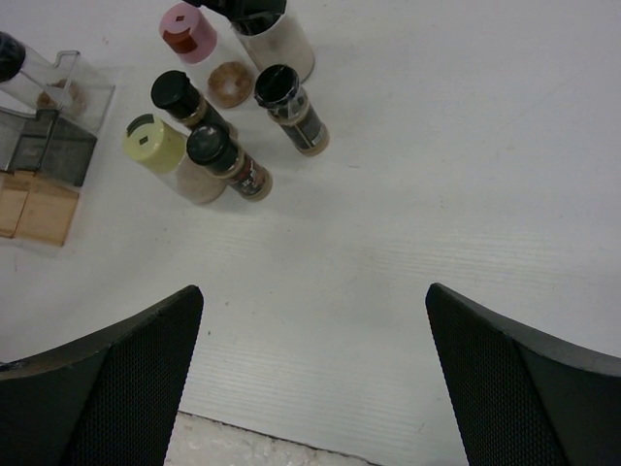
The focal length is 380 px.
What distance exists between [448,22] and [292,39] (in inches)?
6.54

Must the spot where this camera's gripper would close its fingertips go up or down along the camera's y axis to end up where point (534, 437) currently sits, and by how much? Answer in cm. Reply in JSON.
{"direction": "down", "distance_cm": 2.2}

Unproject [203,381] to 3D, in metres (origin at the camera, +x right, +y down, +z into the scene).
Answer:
(-0.117, 0.144, 0.386)

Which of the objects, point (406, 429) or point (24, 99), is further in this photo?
point (24, 99)

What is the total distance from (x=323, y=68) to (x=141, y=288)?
325mm

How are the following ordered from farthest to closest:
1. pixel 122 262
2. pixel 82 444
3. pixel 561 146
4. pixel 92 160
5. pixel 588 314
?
pixel 92 160, pixel 122 262, pixel 561 146, pixel 588 314, pixel 82 444

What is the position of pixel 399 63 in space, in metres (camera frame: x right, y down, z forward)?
(0.086, -0.187, 0.405)

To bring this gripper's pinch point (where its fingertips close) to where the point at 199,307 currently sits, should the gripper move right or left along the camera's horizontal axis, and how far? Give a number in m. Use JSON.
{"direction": "left", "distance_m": 0.045}

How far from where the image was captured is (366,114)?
403 mm

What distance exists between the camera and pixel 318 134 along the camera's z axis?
385 millimetres

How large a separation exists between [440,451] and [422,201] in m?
0.218

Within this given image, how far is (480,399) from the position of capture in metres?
0.101

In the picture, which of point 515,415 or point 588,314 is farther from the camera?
point 588,314

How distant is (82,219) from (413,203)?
0.409 m

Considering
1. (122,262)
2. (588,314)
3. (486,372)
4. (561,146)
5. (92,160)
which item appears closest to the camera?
(486,372)

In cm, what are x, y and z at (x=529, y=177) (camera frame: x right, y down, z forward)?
(19.0, -5.6, 34.2)

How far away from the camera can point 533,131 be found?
13.77 inches

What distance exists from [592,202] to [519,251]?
7.3cm

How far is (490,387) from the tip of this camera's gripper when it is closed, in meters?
0.073

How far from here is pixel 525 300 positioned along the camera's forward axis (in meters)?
0.321

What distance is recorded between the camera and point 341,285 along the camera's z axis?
36.9 centimetres

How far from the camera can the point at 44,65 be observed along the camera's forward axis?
45.3 centimetres

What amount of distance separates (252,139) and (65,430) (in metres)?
0.398

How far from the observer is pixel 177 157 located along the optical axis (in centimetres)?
35.6

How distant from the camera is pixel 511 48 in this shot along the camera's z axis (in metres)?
0.373

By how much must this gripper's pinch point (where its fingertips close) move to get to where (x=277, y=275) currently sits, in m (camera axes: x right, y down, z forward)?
(-0.041, 0.019, 0.241)

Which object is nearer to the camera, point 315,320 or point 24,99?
point 315,320
